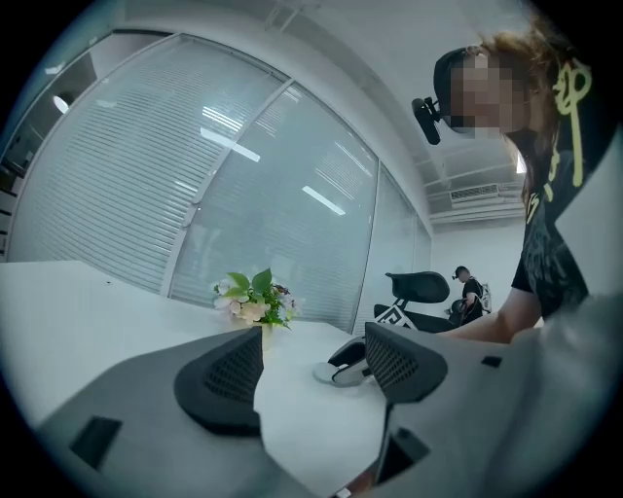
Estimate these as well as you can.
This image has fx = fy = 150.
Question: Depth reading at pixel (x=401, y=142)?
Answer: 72.7in

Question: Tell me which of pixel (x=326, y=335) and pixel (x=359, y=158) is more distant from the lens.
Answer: Pixel (x=359, y=158)

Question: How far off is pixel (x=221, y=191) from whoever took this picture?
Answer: 20.6in

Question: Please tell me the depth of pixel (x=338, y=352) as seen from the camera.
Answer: 12.0in

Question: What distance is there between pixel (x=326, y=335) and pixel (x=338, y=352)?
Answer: 11.9in

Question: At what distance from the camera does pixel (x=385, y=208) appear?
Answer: 51.4in

